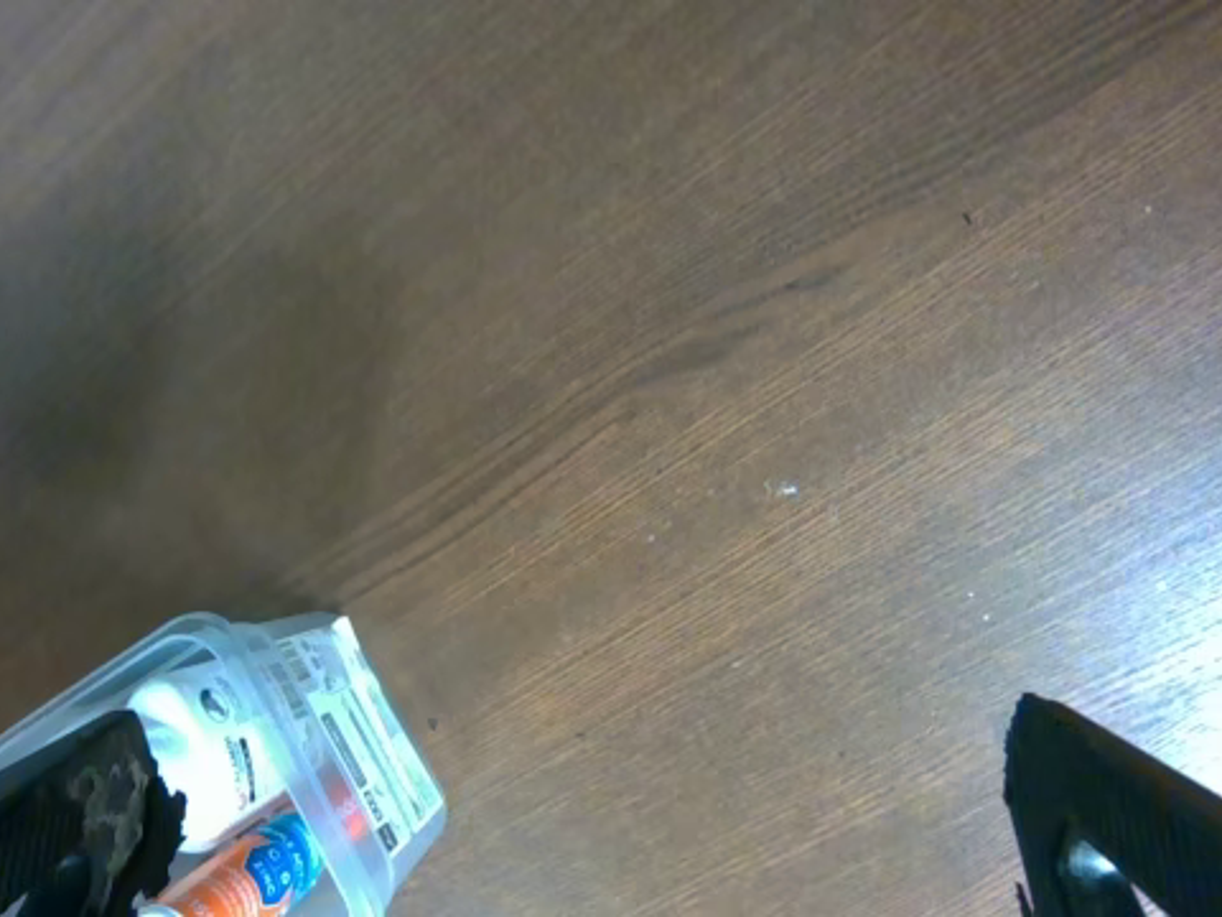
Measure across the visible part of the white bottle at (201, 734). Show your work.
Actual size: about 6.0 cm
Edges: (178, 671), (238, 831)
Size in the image = sqrt((238 - 178)^2 + (831 - 671)^2) = 171 px
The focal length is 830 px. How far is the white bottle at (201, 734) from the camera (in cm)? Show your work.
Distance from the camera = focal length * actual size / size in the image = 830 * 6.0 / 171 = 29.1 cm
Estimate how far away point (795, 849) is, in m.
0.33
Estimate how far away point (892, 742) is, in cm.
31.8
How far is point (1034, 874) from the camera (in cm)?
8.4
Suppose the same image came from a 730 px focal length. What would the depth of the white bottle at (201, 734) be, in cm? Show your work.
Distance from the camera = focal length * actual size / size in the image = 730 * 6.0 / 171 = 25.6 cm
